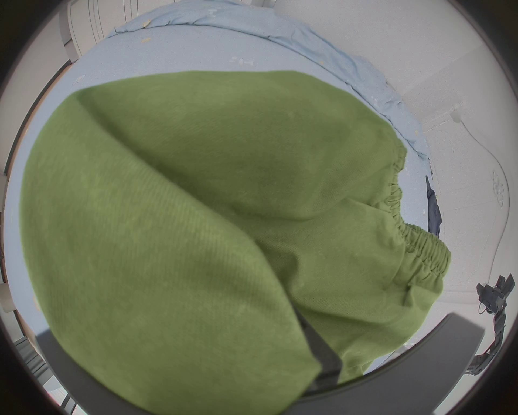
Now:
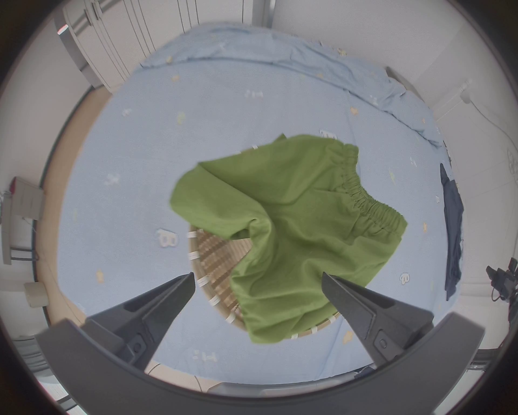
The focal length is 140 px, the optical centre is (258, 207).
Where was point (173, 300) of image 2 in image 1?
on the gripper
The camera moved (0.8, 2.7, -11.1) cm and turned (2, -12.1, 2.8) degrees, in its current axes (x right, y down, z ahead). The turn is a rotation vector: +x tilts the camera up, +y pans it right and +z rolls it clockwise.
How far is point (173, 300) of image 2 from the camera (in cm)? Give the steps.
Match in image 1: it moves with the camera, so can't triangulate
Depth by eye ≈ 6.0 cm
